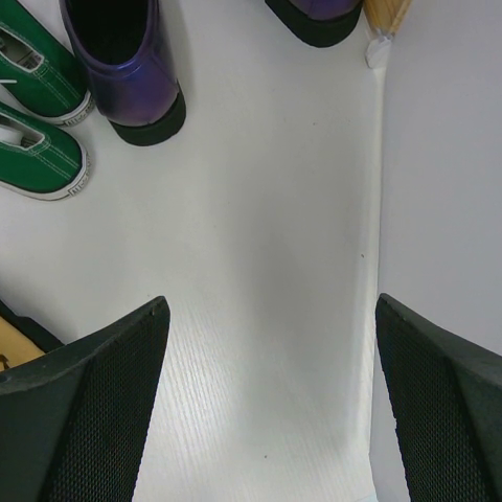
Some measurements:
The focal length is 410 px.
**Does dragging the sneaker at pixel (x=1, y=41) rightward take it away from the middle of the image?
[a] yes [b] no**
b

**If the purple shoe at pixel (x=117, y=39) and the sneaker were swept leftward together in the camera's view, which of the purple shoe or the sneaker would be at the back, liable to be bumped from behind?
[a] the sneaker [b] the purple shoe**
b

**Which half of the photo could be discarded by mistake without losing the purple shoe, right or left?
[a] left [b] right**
b

